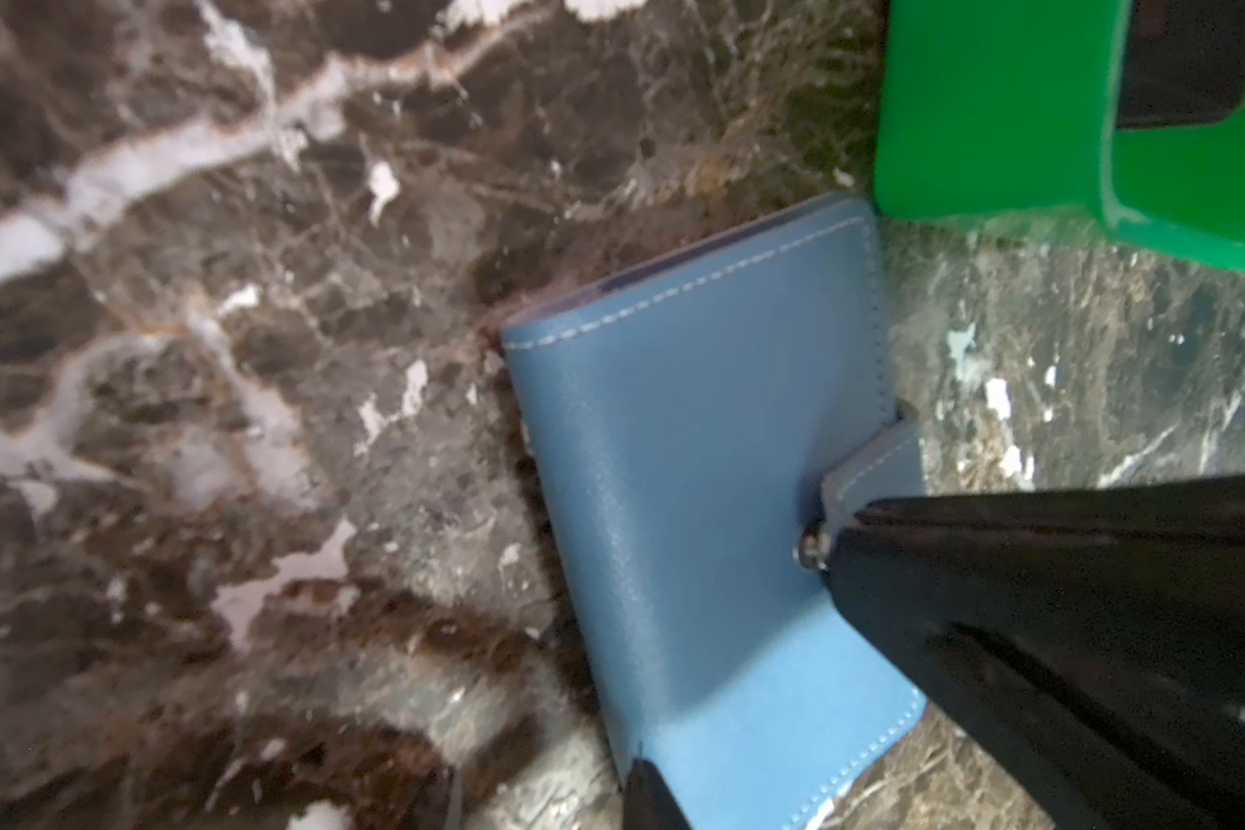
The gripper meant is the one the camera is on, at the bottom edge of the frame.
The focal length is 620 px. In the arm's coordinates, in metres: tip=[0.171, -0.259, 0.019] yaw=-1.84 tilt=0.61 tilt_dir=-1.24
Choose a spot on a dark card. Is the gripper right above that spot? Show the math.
Dark card: pixel (1206, 6)
Spot straight below the gripper: (500, 764)
Gap right in the picture ≈ 0.114 m
Gap up in the picture ≈ 0.118 m
Picture right, in the arm's axes = (cos(yaw), sin(yaw)) = (cos(-1.84), sin(-1.84)) = (-0.266, -0.964)
Picture up, in the arm's axes = (-sin(yaw), cos(yaw)) = (0.964, -0.266)
Move = gap right × picture right + gap up × picture up = 0.114 × (-0.266, -0.964) + 0.118 × (0.964, -0.266) = (0.083, -0.141) m
Goal = tip + move = (0.171, -0.259) + (0.083, -0.141) = (0.254, -0.400) m
Length of the move = √(0.083² + (-0.141)²) = 0.164 m
Lined up (within 0.02 m)? 0.164 ≥ 0.02, so no
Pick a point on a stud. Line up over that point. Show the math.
Stud: pixel (808, 556)
Spot straight below the gripper: (500, 764)
Gap right in the picture ≈ 0.051 m
Gap up in the picture ≈ 0.031 m
Picture right, in the arm's axes = (cos(yaw), sin(yaw)) = (cos(-1.84), sin(-1.84)) = (-0.266, -0.964)
Picture up, in the arm's axes = (-sin(yaw), cos(yaw)) = (0.964, -0.266)
Move = gap right × picture right + gap up × picture up = 0.051 × (-0.266, -0.964) + 0.031 × (0.964, -0.266) = (0.016, -0.057) m
Goal = tip + move = (0.171, -0.259) + (0.016, -0.057) = (0.187, -0.316) m
Length of the move = √(0.016² + (-0.057)²) = 0.059 m
Already lined up (within 0.02 m)? 0.059 ≥ 0.02, so no
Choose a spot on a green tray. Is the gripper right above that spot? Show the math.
Green tray: pixel (996, 64)
Spot straight below the gripper: (500, 764)
Gap right in the picture ≈ 0.077 m
Gap up in the picture ≈ 0.107 m
Picture right, in the arm's axes = (cos(yaw), sin(yaw)) = (cos(-1.84), sin(-1.84)) = (-0.266, -0.964)
Picture up, in the arm's axes = (-sin(yaw), cos(yaw)) = (0.964, -0.266)
Move = gap right × picture right + gap up × picture up = 0.077 × (-0.266, -0.964) + 0.107 × (0.964, -0.266) = (0.083, -0.103) m
Goal = tip + move = (0.171, -0.259) + (0.083, -0.103) = (0.254, -0.362) m
Length of the move = √(0.083² + (-0.103)²) = 0.132 m
Lined up (within 0.02 m)? 0.132 ≥ 0.02, so no
